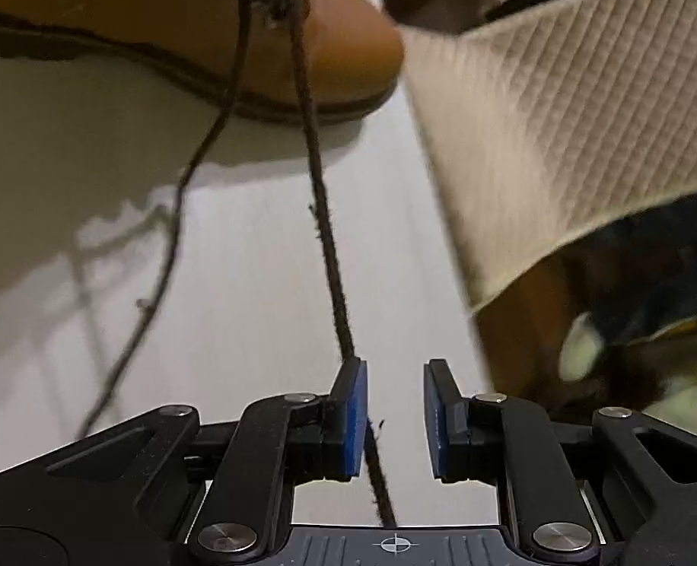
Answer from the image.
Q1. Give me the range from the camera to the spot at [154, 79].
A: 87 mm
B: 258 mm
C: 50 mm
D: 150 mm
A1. B

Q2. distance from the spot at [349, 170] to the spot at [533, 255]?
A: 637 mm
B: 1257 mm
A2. A

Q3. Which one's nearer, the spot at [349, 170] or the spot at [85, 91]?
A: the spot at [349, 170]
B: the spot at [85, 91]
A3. B

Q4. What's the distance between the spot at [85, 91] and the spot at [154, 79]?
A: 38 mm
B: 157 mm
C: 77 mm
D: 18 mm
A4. A

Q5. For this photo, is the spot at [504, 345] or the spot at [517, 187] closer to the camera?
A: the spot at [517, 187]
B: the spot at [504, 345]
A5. A

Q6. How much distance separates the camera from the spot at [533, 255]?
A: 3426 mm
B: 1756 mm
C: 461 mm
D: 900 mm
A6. D

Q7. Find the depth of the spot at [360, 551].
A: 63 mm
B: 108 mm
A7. A

